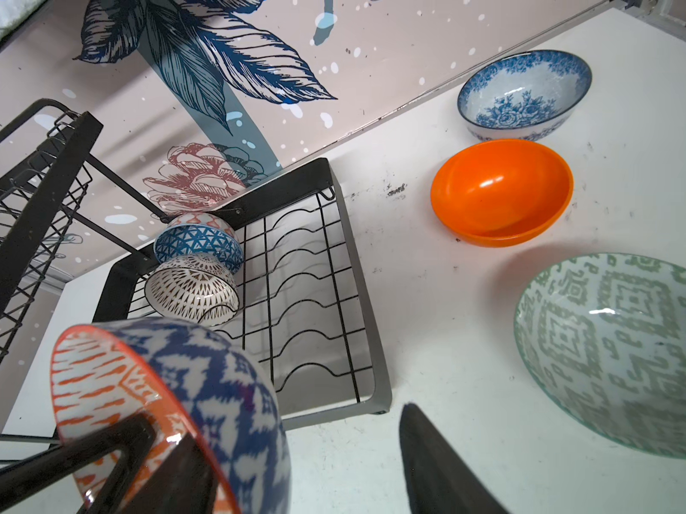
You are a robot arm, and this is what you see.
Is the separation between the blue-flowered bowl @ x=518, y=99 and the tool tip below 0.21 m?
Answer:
No.
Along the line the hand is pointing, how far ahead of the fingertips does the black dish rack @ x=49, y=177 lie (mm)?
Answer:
Approx. 175 mm.
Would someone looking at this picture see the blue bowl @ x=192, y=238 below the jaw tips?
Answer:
No.
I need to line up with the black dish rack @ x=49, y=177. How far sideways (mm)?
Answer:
Left 219 mm.
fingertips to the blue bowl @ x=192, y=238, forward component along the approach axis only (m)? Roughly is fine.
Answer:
Approx. 0.28 m.
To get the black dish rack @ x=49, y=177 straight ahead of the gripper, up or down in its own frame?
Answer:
Up.
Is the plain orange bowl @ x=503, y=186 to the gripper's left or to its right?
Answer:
Right.
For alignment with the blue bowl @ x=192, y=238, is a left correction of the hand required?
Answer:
Yes.
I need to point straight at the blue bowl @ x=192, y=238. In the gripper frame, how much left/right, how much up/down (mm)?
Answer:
Left 156 mm / down 61 mm.
